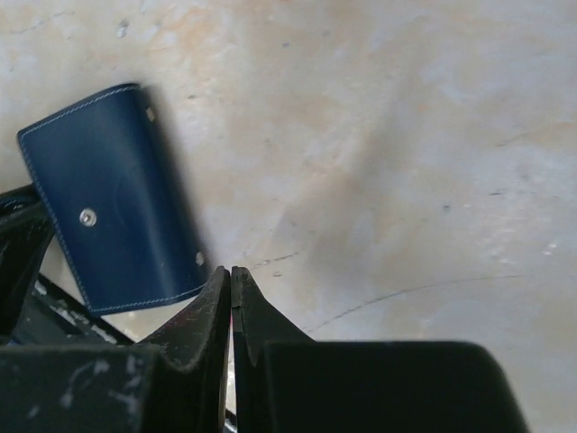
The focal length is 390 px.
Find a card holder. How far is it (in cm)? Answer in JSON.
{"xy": [95, 155], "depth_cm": 18.5}
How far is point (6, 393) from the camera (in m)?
0.03
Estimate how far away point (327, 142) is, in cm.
16.0
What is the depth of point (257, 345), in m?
0.08
